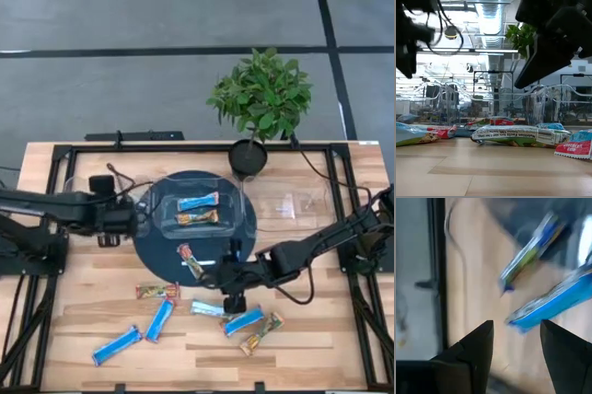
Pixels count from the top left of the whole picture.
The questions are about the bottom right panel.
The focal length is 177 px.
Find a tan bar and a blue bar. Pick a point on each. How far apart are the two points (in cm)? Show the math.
Tan bar: pixel (532, 250), depth ≈ 22.8 cm
Blue bar: pixel (555, 300), depth ≈ 21.0 cm
Difference across the image ≈ 6.9 cm
Depth difference = 22.8 - 21.0 = 1.8 cm
Total distance = sqrt(difference across the image^2 + depth difference^2) = sqrt(6.9^2 + 1.8^2) = 7.1 cm
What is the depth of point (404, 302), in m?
2.452
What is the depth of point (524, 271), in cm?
25.1
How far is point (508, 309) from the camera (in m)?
0.282
